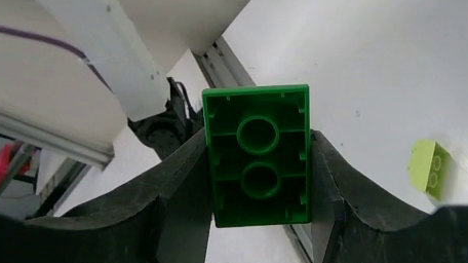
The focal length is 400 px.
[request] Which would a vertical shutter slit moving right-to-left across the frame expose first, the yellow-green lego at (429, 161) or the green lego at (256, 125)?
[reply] The yellow-green lego
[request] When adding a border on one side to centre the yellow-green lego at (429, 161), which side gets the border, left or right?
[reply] Right
